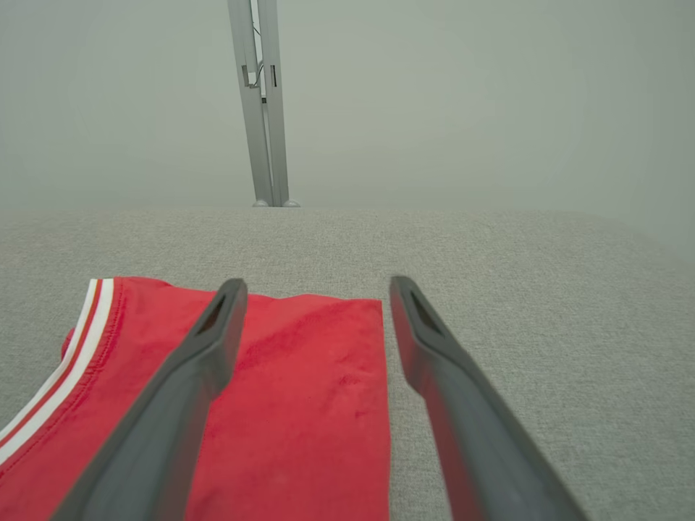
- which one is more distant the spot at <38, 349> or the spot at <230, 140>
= spot at <230, 140>
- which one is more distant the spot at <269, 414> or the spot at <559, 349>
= spot at <559, 349>
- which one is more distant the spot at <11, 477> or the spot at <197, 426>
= spot at <11, 477>
